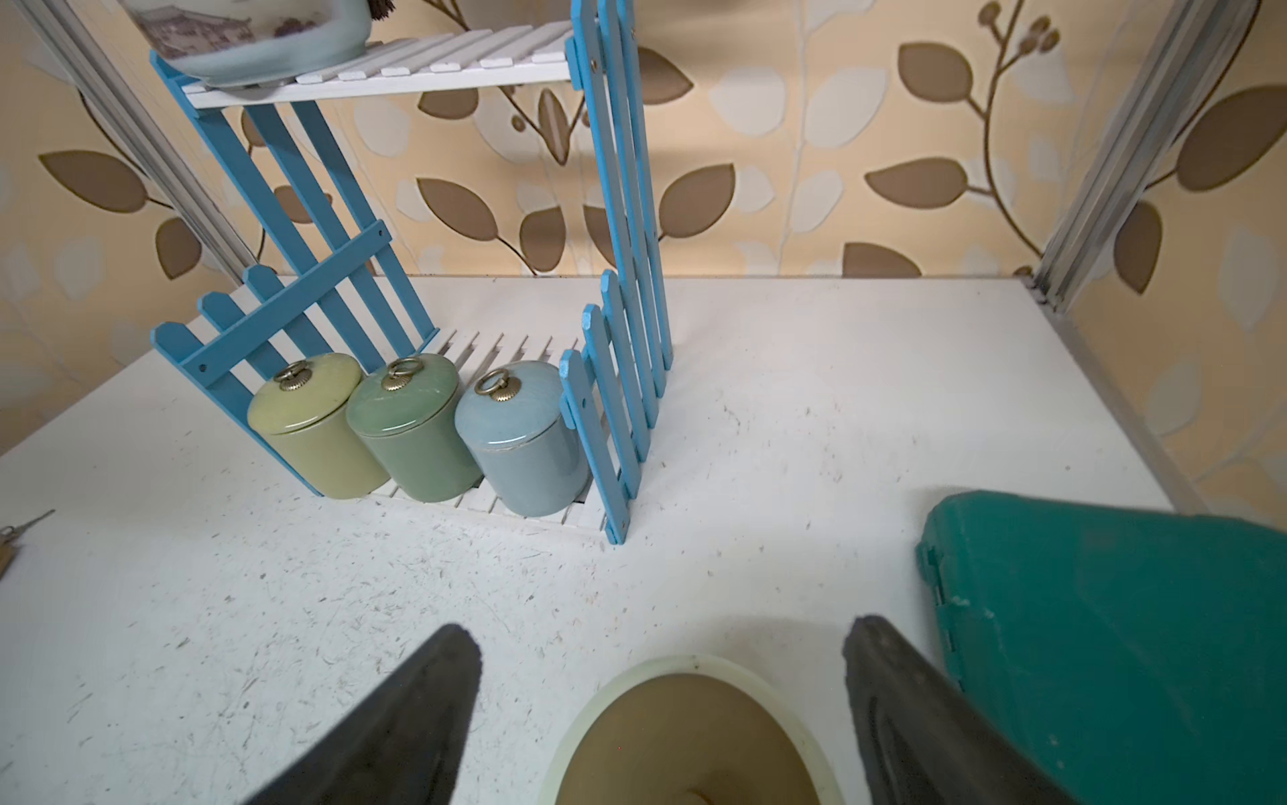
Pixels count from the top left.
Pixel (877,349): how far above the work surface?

0 millimetres

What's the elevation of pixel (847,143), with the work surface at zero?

135 millimetres

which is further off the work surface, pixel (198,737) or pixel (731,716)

pixel (731,716)

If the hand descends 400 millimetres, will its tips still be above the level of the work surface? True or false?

false

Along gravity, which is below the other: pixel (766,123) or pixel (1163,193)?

pixel (1163,193)

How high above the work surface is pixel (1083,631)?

57 millimetres

